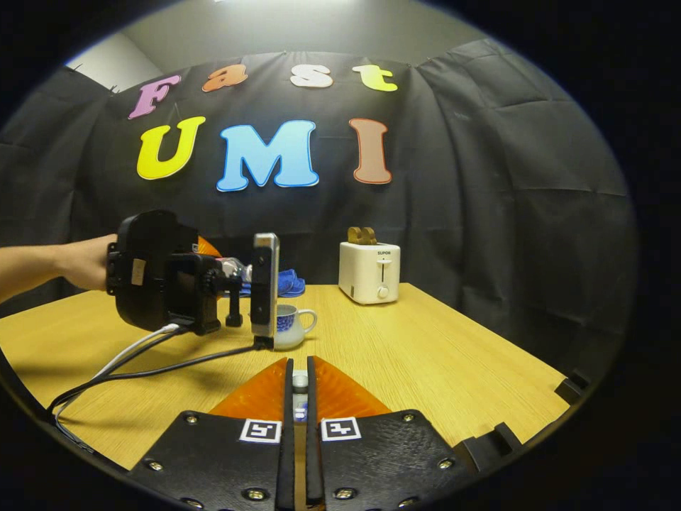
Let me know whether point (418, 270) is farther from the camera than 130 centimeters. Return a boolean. False
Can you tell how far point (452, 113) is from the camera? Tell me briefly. Point (452, 113) sits 69.7 centimeters from the camera.
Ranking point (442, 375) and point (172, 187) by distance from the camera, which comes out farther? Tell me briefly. Of point (442, 375) and point (172, 187), the more remote from the camera is point (172, 187).
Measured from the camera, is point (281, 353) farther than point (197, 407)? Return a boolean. True
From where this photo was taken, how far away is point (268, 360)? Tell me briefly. Point (268, 360) lies at roughly 29.2 centimeters from the camera.
